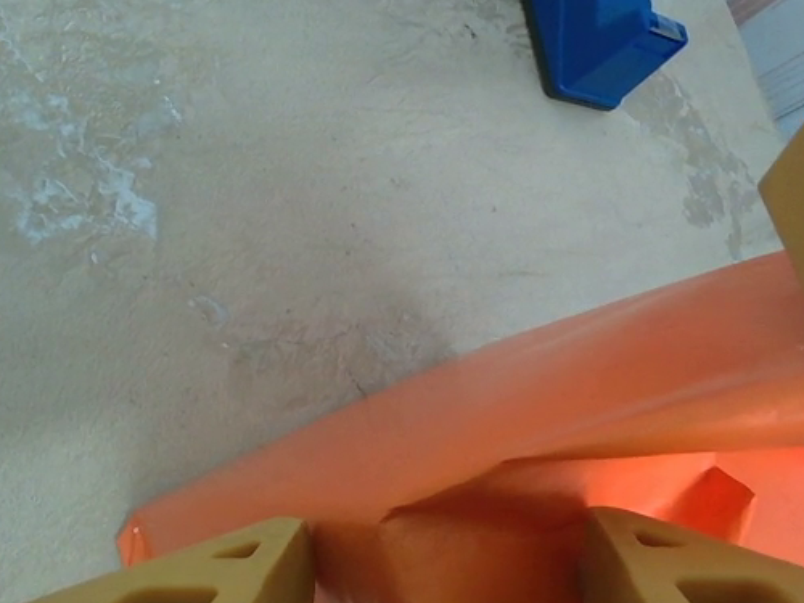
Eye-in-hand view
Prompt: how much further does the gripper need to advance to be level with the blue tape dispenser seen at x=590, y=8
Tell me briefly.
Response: About 32 centimeters along the axis.

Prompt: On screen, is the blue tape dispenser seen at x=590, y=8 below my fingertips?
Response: No.

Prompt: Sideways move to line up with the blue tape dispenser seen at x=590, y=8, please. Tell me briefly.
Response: 8 centimeters to the right.

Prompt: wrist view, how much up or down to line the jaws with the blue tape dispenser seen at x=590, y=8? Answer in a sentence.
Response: You need 7 centimeters up.

